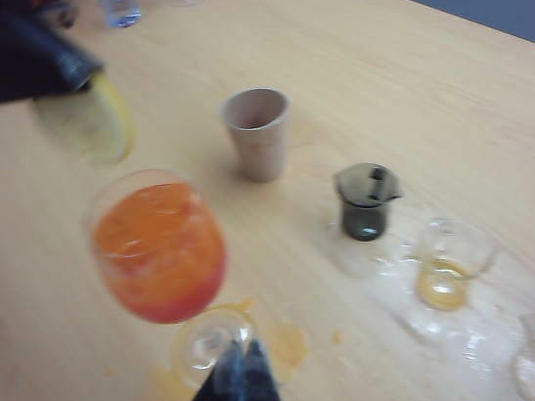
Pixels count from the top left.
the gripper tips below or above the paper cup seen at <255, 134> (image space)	below
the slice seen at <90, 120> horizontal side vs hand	left
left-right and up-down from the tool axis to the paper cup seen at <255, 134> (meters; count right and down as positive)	[-0.032, 0.126]
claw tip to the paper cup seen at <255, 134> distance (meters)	0.381
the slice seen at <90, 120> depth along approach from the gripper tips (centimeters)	15.8
